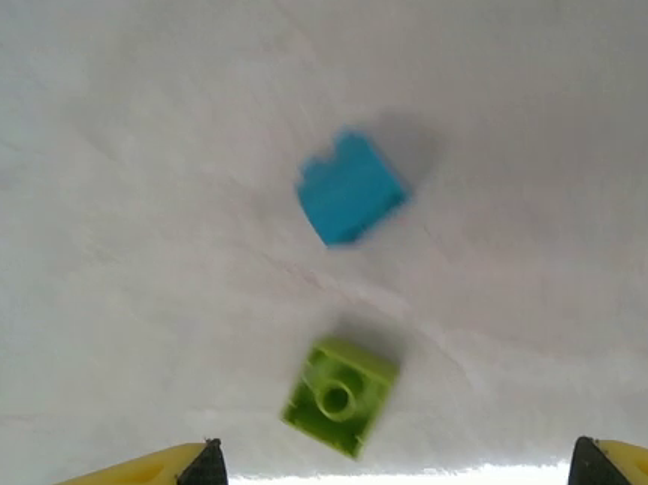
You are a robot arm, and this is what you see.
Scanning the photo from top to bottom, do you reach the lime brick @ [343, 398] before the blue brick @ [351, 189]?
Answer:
no
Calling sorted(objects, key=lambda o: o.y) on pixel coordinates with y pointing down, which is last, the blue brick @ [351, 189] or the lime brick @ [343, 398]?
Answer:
the lime brick
